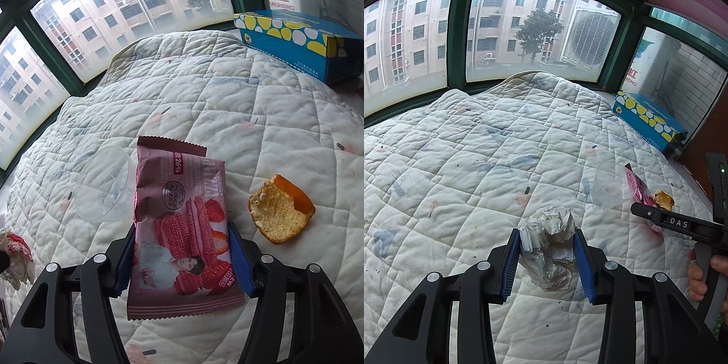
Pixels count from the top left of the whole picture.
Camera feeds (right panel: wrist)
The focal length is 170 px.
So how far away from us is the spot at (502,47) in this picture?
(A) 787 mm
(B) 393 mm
B

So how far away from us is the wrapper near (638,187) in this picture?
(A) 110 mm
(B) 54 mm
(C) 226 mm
C

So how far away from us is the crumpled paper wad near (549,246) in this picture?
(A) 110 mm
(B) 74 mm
A

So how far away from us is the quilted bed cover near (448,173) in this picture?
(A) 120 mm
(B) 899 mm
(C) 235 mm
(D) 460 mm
C

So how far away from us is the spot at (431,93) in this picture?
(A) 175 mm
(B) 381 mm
B

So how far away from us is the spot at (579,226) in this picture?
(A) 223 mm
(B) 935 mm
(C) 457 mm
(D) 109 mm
A

